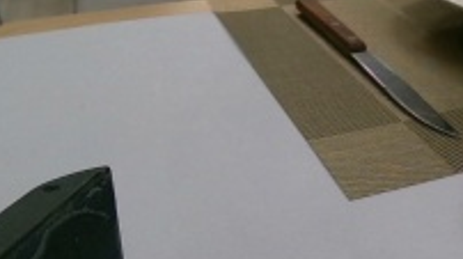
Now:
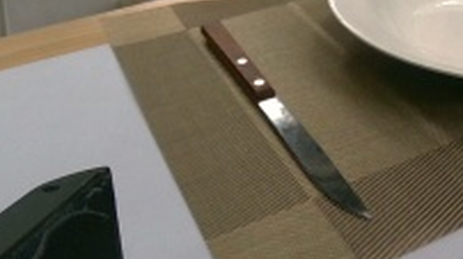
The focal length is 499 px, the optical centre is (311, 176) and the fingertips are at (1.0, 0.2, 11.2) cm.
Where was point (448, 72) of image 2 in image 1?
out of view
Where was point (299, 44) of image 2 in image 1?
[383, 21]
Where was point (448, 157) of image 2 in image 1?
out of view
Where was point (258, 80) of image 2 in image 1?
[351, 36]
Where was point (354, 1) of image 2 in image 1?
out of view
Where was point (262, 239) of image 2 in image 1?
[359, 143]
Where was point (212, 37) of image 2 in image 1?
[307, 8]
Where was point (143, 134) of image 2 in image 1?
[246, 68]
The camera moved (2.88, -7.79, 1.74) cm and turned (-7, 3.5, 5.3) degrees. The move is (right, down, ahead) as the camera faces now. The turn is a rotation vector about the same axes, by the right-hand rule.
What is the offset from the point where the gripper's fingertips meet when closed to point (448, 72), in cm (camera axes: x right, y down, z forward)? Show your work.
Match in image 1: out of view, so can't triangulate
Depth ≈ 26.2 cm
Right of the camera = (x - centre x) * depth / focal length = (448 - 311) * 26.2 / 499 = 7.2 cm
Down from the camera = (y - centre y) * depth / focal length = (72 - 176) * 26.2 / 499 = -5.5 cm
From the fingertips = (right, down, depth) - fingertips = (7.2, -5.5, 26.2) - (1.0, 0.2, 11.2) = (6.2, -5.7, 15.0) cm
Between the fingers? no
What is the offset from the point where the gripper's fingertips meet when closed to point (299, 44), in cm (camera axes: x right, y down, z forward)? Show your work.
Match in image 1: (383, 21)
Lens distortion: small
Without the rotation = (383, 21) rotated by (7, -3.5, -5.3) degrees = (337, -53)
Shift in y = -53 - 44 = -97 px
Pixels from centre = -53 - 176 = -229 px
Depth = (focal length * move down - pixels from centre * move ahead) / shift = (499 * (-7.79) - (-229) * 1.74) / (-97) = (-3887.21 - (-398.46)) / (-97) = -3488.75 / (-97) = 36.0 cm
Right of the camera = (x - centre x) * depth / focal length = (299 - 311) * 36.0 / 499 = -0.9 cm
Down from the camera = (y - centre y) * depth / focal length = (44 - 176) * 36.0 / 499 = -9.5 cm
From the fingertips = (right, down, depth) - fingertips = (-0.9, -9.5, 36.0) - (1.0, 0.2, 11.2) = (-1.9, -9.7, 24.8) cm
Between the fingers? no
